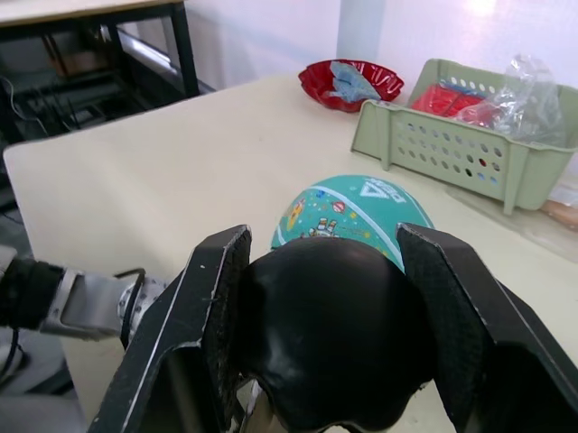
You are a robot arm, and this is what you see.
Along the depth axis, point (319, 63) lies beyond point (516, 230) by 14.0 inches.
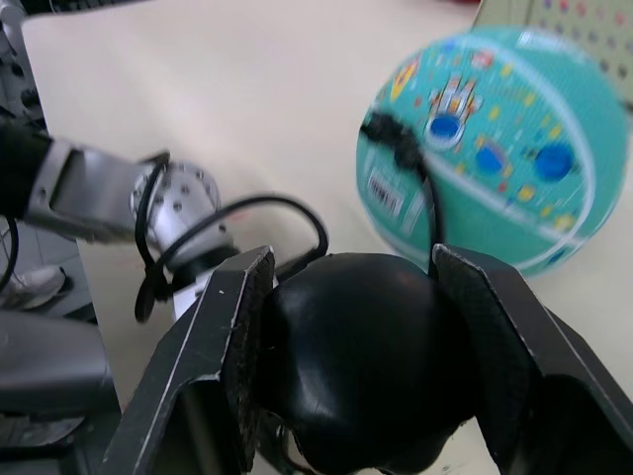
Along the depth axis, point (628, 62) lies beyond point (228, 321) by 13.5 inches.
